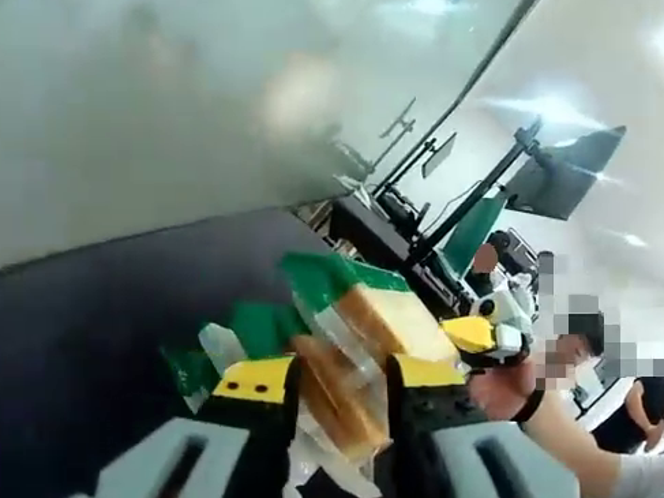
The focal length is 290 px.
The extra depth of the point at (427, 289) over the wrapped bread located at (363, 336) is 39.7 inches.
The vector from the point at (270, 392) to the wrapped bread located at (363, 336) has a length of 2.3 inches.
The camera sees the point at (270, 392) at a depth of 3.2 inches.
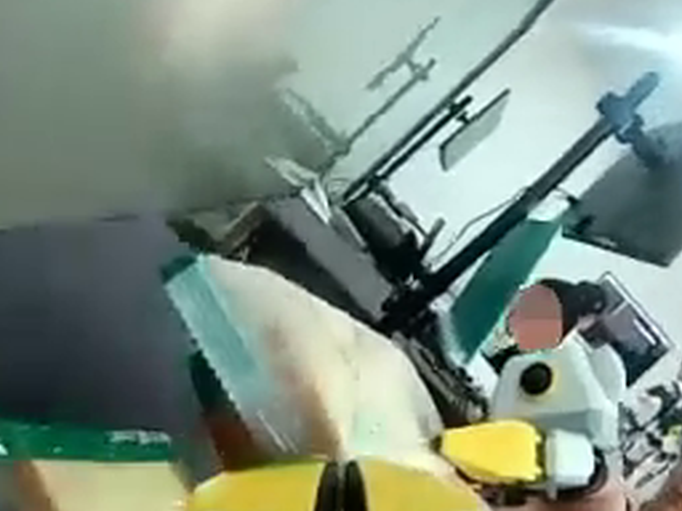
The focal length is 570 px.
The extra depth of the point at (448, 352) over the point at (137, 488) is 24.9 inches.
The vector from the point at (611, 461) to the point at (81, 318) has a length of 15.2 inches.
The camera sees the point at (65, 413) at a depth of 12.5 inches.
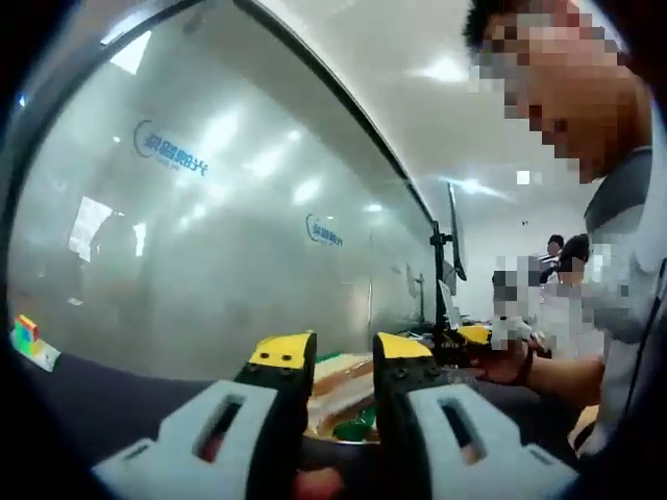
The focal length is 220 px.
The extra depth of the point at (223, 231) over the point at (162, 181) is 5.5 inches.
The vector from the point at (328, 144) to the point at (257, 85) has a length of 19.0 inches.
The camera sees the point at (405, 321) at a depth of 63.2 inches.
